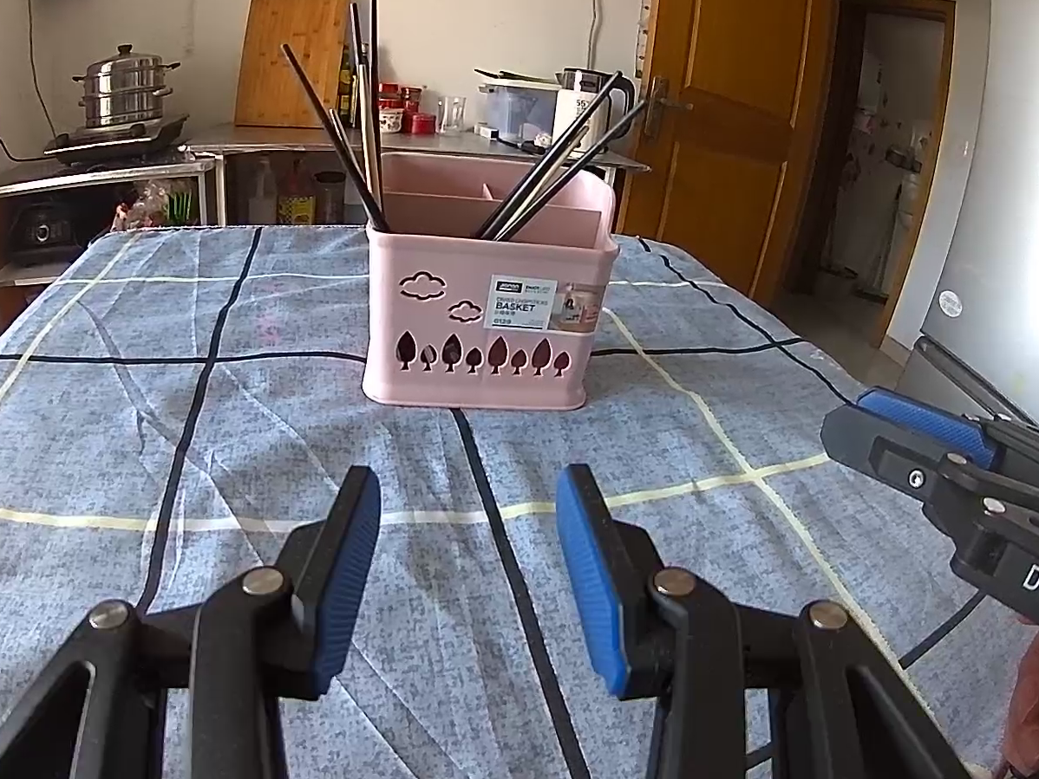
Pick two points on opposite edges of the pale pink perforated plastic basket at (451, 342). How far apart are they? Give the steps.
True span ≈ 13.6 cm
Edge pixels: (370, 276), (605, 290)
Span in pixels = √((605 − 370)² + (290 − 276)²) = 235 px
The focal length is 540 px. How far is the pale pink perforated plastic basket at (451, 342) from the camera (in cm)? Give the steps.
Depth = focal length × true span / span in pixels = 540 × 13.6 / 235 = 31.3 cm
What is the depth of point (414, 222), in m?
0.321
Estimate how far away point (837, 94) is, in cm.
236.8
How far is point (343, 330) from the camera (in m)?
0.394
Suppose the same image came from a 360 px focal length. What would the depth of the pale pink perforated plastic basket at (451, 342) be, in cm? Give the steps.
Depth = focal length × true span / span in pixels = 360 × 13.6 / 235 = 20.8 cm
